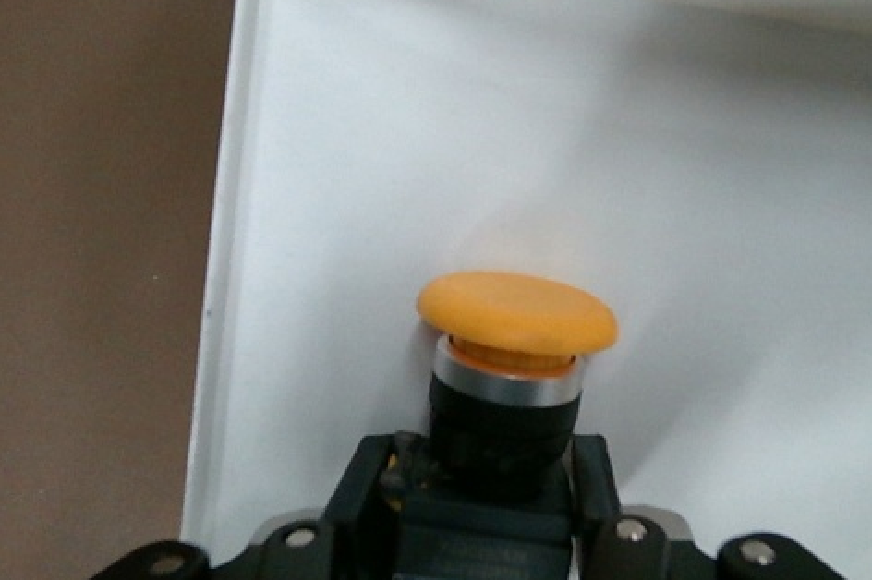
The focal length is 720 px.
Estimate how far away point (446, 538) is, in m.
0.128
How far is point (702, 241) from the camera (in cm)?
15.9
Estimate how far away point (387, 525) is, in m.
0.140
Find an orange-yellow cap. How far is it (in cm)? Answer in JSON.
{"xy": [521, 318], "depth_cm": 13.3}
